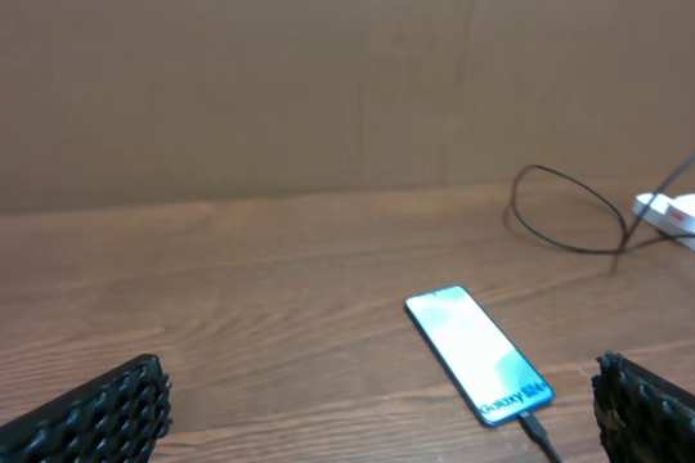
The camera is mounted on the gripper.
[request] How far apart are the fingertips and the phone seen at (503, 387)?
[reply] 12.4 in
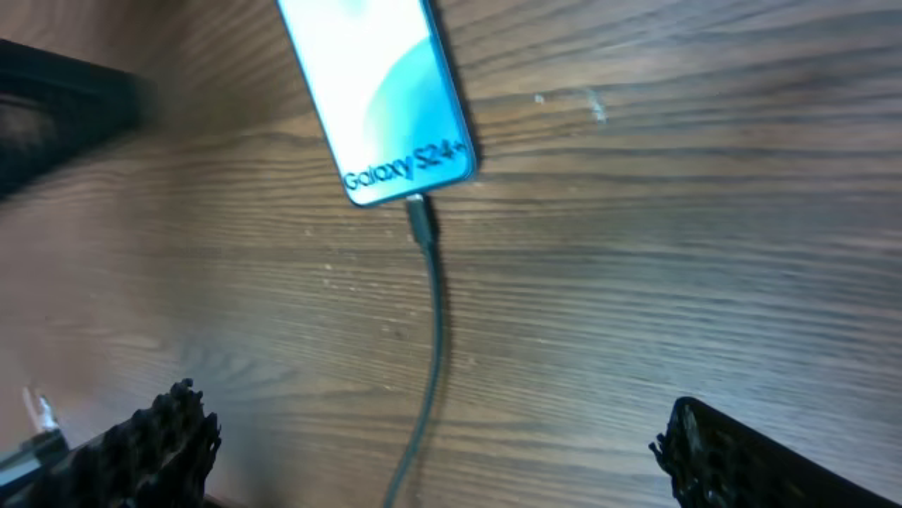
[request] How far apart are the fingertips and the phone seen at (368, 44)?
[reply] 6.3 in
